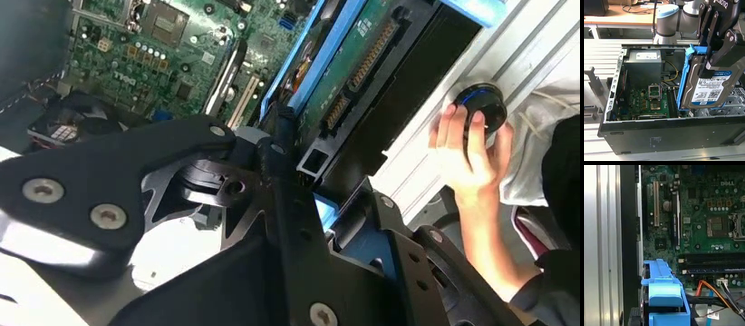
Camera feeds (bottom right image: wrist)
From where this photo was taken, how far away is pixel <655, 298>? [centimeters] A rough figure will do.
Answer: around 12 cm
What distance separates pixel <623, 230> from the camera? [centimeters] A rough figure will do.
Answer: around 29 cm
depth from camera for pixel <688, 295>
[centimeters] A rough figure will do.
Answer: around 39 cm
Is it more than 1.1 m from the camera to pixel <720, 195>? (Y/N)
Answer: N
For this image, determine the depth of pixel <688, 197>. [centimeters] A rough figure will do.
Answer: around 45 cm
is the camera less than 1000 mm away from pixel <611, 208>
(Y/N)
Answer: Y
